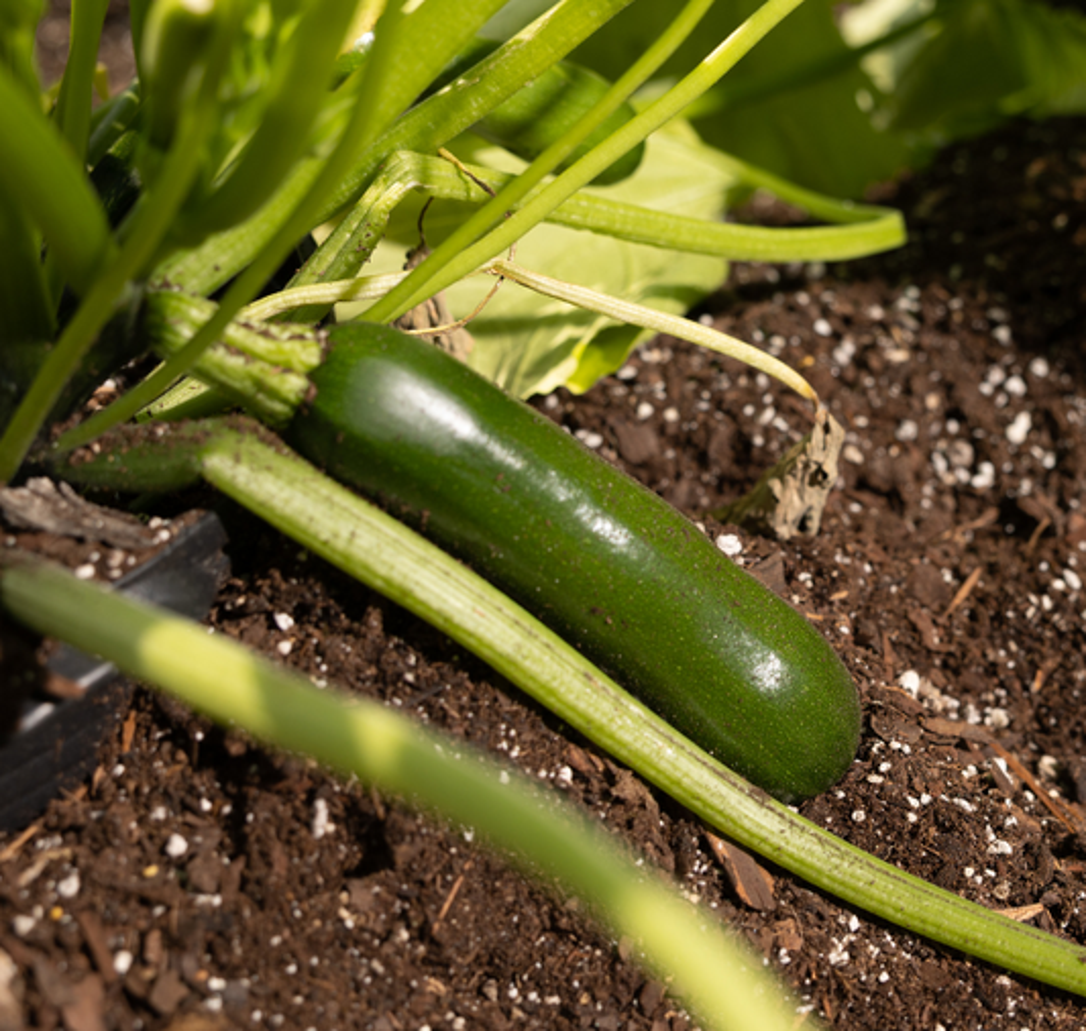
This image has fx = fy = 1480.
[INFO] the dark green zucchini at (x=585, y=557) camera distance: 40 centimetres
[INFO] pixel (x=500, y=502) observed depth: 40 centimetres
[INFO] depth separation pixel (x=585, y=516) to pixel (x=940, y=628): 11 centimetres
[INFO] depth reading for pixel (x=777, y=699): 41 centimetres
